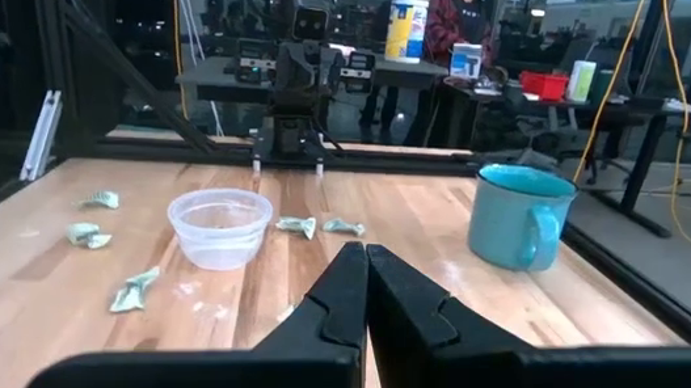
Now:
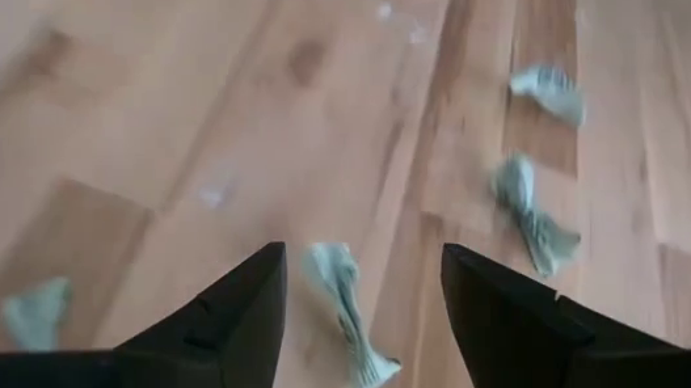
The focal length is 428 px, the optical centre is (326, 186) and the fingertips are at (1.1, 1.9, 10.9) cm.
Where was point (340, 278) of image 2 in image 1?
out of view
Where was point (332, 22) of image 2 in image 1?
[162, 322]
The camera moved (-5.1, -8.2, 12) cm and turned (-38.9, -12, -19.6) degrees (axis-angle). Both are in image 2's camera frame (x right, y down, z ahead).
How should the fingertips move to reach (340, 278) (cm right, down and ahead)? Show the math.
In image 1: out of view, so can't triangulate
Depth by eye ≈ 15.2 cm
Right of the camera = (x - centre x) * depth / focal length = (340 - 326) * 15.2 / 428 = 0.5 cm
Down from the camera = (y - centre y) * depth / focal length = (278 - 186) * 15.2 / 428 = 3.3 cm
From the fingertips = (right, down, depth) - fingertips = (0.5, 3.3, 15.2) - (1.1, 1.9, 10.9) = (-0.6, 1.4, 4.3) cm
Would the fingertips close on that exact spot? no
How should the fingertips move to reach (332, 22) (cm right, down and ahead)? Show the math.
In image 1: (162, 322)
Lens distortion: small
With the camera's turn undone = (162, 322) rotated by (38.9, 12, 19.6) degrees = (269, -25)
Shift in x = 269 - 332 = -63 px
Pixels from centre = 269 - 326 = -57 px
Depth = (focal length * move right - pixels from centre * move ahead) / shift = (428 * (-5.1) - (-57) * 12) / (-63) = (-2182.8 - (-684)) / (-63) = -1498.8 / (-63) = 23.8 cm
Right of the camera = (x - centre x) * depth / focal length = (332 - 326) * 23.8 / 428 = 0.3 cm
Down from the camera = (y - centre y) * depth / focal length = (22 - 186) * 23.8 / 428 = -9.1 cm
From the fingertips = (right, down, depth) - fingertips = (0.3, -9.1, 23.8) - (1.1, 1.9, 10.9) = (-0.8, -11.0, 12.9) cm
Would the fingertips close on that exact spot? no
